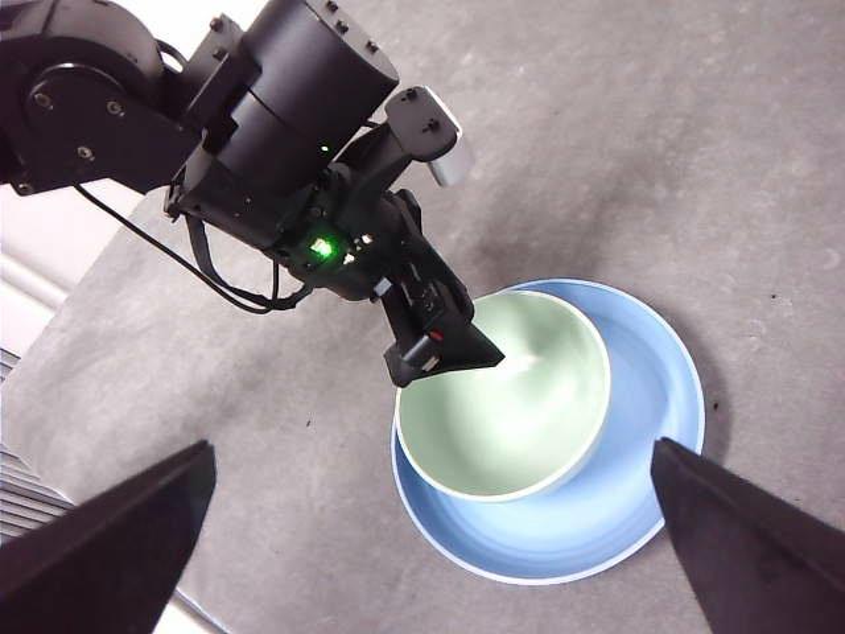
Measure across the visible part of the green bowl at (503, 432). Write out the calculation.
Actual size ≈ 13.5 cm
Edges: (439, 488), (586, 317)
Apparent size = sqrt((586 - 439)^2 + (488 - 317)^2) = 225 px
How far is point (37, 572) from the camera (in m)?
0.07
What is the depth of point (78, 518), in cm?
8.9
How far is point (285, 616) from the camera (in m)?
0.41
